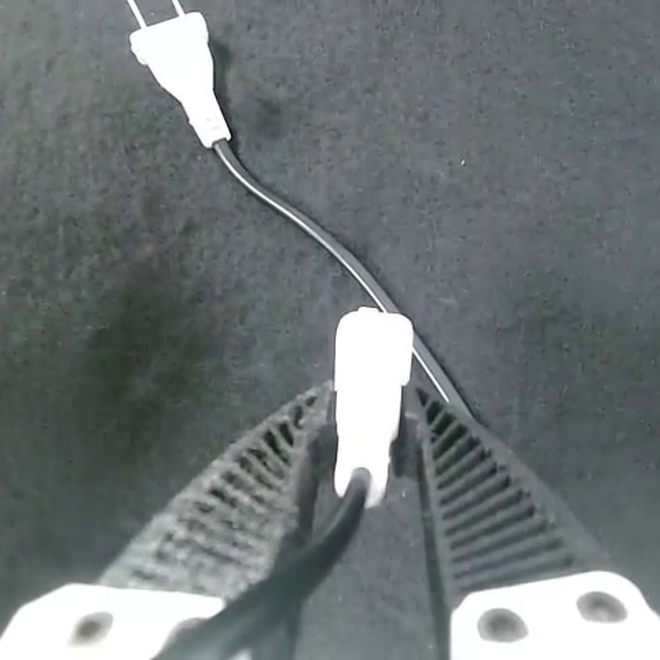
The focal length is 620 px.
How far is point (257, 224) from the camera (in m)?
0.198
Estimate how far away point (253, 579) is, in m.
0.082
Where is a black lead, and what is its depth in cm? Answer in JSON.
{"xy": [307, 564], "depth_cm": 9.0}
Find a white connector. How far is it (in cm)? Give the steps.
Position in the image: (371, 365)
Edges: (336, 404), (401, 409)
Span in pixels = √((401 - 336)² + (409 - 404)²) = 65 px
Real span ≈ 1.3 cm
Distance from the camera = focal length · real span / span in pixels = 620 · 1.3 / 65 = 12.4 cm
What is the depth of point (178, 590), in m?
0.079
